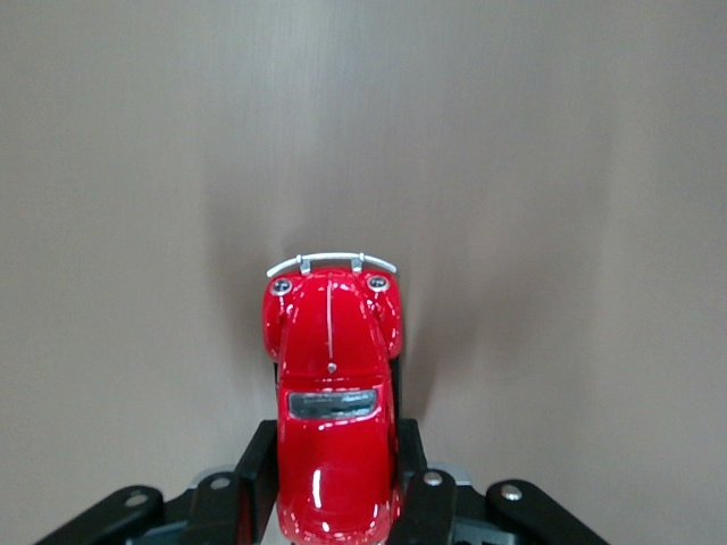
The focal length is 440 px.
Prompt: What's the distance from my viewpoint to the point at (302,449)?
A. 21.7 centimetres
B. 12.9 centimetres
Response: B

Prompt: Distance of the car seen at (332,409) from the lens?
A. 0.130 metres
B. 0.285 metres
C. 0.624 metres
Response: A

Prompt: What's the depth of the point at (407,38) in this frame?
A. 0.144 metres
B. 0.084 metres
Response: A

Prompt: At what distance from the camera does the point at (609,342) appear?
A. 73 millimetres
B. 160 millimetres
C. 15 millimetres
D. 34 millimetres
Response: B

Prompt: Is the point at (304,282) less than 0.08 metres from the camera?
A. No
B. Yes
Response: A

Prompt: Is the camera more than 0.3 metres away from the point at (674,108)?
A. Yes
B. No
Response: B

